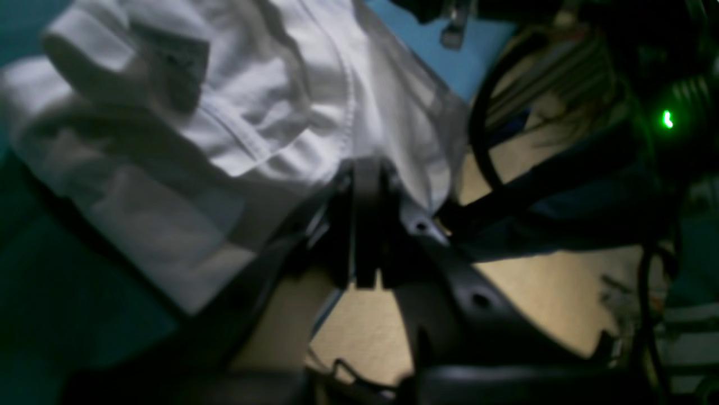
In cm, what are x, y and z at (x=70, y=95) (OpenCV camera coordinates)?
(-14.7, -5.5, 15.0)

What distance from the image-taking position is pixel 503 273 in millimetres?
1327

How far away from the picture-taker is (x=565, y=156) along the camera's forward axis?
0.714 meters

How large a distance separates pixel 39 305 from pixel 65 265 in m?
0.022

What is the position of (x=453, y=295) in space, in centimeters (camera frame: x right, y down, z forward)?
(1.8, 1.8, 6.3)

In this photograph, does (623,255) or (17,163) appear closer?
(17,163)

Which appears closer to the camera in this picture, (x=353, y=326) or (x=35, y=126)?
(x=35, y=126)

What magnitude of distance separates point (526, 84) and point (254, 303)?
0.809 metres

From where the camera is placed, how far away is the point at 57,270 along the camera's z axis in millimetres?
165

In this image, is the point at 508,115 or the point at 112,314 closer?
the point at 112,314

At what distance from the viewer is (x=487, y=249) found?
0.971m

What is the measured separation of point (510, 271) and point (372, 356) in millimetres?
754

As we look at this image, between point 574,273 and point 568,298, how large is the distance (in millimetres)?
153

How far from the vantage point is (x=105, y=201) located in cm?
15.6

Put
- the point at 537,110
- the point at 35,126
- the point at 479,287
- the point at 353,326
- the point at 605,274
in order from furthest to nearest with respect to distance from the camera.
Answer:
the point at 605,274 > the point at 353,326 > the point at 537,110 > the point at 35,126 > the point at 479,287

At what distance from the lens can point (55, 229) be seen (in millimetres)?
170

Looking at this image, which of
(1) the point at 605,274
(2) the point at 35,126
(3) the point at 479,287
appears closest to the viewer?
(3) the point at 479,287

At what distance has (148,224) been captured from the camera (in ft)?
0.540

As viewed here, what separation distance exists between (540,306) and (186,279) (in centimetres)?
153.3

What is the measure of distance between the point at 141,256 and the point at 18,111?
0.088 metres

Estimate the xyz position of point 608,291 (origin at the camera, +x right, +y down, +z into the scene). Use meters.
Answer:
(1.267, 0.445, 1.579)

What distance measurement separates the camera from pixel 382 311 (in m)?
1.015

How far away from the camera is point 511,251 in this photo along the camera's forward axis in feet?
2.966
